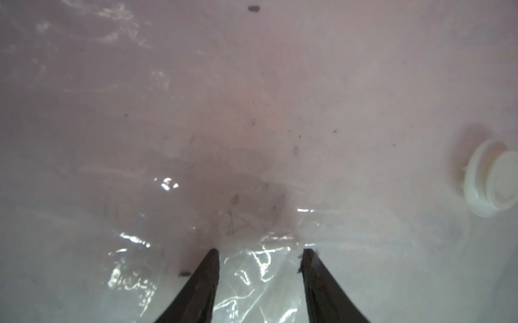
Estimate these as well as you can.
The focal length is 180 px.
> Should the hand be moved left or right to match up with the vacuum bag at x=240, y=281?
left
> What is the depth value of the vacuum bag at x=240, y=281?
10.1 centimeters
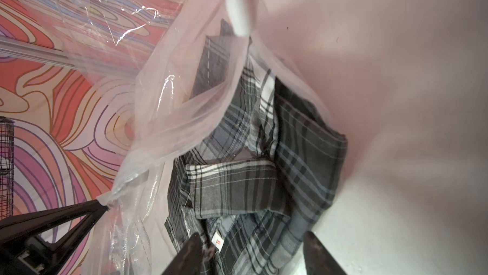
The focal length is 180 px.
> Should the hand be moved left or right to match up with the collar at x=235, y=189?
left
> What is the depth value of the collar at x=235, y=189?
16.3 centimeters
